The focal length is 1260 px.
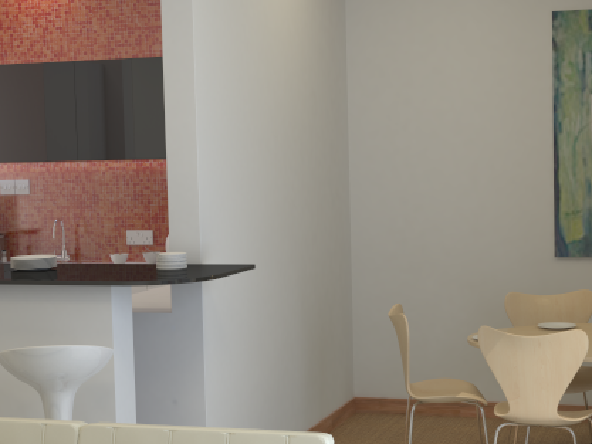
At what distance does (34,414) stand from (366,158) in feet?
11.0

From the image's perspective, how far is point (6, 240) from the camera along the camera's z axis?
354 inches

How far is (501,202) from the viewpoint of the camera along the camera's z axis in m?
7.85

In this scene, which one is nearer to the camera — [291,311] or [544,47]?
[291,311]

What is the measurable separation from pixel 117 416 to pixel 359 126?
3.35 m

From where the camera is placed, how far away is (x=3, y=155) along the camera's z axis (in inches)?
337

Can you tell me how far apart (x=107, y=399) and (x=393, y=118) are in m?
3.38

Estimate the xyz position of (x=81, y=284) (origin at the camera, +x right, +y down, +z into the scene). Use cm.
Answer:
(-89, 26, 521)

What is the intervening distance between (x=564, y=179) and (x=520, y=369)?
7.49 ft

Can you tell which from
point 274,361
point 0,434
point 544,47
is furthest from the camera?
point 544,47

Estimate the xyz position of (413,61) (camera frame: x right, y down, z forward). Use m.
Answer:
(0.75, -1.01, 7.97)

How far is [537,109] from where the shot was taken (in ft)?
25.4

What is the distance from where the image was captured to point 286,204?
274 inches

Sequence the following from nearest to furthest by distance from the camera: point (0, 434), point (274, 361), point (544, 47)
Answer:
point (0, 434) → point (274, 361) → point (544, 47)

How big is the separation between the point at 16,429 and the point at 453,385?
3304 mm

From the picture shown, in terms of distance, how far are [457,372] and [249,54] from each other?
2.72 meters

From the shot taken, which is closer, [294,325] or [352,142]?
[294,325]

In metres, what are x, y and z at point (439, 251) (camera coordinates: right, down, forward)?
(0.92, 0.19, 8.00)

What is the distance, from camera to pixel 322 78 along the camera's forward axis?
763cm

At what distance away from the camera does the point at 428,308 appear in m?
8.05

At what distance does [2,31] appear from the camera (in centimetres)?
890

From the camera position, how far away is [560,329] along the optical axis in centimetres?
676

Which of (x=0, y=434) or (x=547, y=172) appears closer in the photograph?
(x=0, y=434)
